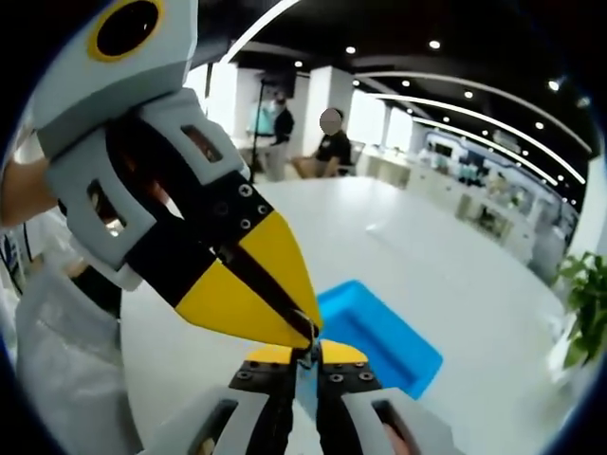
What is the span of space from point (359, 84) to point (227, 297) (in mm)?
5175

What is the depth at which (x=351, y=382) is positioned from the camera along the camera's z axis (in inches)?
2.55

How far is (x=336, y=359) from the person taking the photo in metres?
0.082

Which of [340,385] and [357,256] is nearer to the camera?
[340,385]

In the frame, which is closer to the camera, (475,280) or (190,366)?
(190,366)

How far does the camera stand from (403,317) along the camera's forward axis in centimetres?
29.0

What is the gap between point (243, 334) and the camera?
6.1 centimetres

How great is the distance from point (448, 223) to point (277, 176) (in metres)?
2.073

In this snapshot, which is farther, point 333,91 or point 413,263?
point 333,91

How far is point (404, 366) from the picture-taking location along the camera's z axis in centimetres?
20.5

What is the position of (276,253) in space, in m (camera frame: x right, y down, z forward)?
(-0.011, 0.004, 0.072)

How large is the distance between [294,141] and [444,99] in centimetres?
368.5

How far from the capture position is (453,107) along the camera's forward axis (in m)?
2.824

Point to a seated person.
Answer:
(332, 142)

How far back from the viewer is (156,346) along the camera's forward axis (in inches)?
7.34

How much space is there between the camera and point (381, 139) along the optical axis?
4.485 metres

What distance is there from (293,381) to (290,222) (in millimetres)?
466

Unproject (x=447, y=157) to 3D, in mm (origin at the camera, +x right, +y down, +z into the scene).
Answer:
(3362, -2003, 3635)
